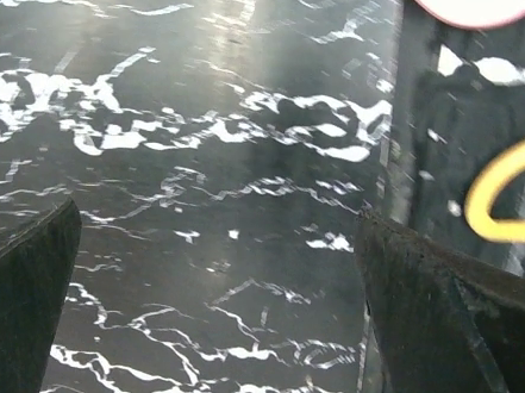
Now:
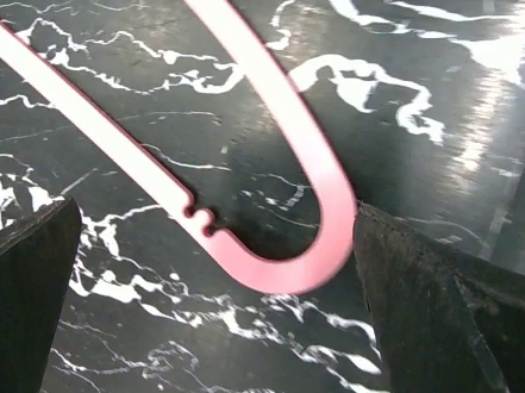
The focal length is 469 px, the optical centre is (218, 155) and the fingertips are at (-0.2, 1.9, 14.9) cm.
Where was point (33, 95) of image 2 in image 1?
out of view
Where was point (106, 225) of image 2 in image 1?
[101, 86]
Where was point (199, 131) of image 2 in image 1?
out of view
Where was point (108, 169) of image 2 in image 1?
[94, 37]
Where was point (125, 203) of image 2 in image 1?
[113, 62]
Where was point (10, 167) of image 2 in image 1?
[7, 64]
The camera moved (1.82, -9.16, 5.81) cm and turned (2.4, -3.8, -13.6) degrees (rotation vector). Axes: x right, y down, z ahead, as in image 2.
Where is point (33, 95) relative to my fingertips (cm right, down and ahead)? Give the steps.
Match in image 1: out of view, so can't triangulate
Depth ≈ 28.1 cm
Right of the camera = (x − centre x) × depth / focal length = (33 − 218) × 28.1 / 469 = -11.1 cm
Down from the camera = (y − centre y) × depth / focal length = (95 − 155) × 28.1 / 469 = -3.6 cm
Offset = (right, down, depth) − fingertips = (-11.1, -3.6, 28.1) − (-0.2, 1.9, 14.9) = (-10.9, -5.5, 13.2) cm
Between the fingers? no
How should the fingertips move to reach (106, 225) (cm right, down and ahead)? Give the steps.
Match in image 1: (101, 86)
Lens distortion: small
With the camera's turn undone = (101, 86) rotated by (-2.4, 3.8, 13.6) degrees = (151, 85)
Parallax in y = 85 − 225 = -140 px
Pixels from centre = 85 − 155 = -70 px
Depth = (focal length × move down − pixels from centre × move ahead) / parallax = (469 × (-9.16) − (-70) × 5.81) / (-140) = (-4296.04 − (-406.7)) / (-140) = -3889.34 / (-140) = 27.8 cm
Right of the camera = (x − centre x) × depth / focal length = (106 − 218) × 27.8 / 469 = -6.6 cm
Down from the camera = (y − centre y) × depth / focal length = (225 − 155) × 27.8 / 469 = 4.1 cm
Offset = (right, down, depth) − fingertips = (-6.6, 4.1, 27.8) − (-0.2, 1.9, 14.9) = (-6.4, 2.2, 12.9) cm
Between the fingers? no
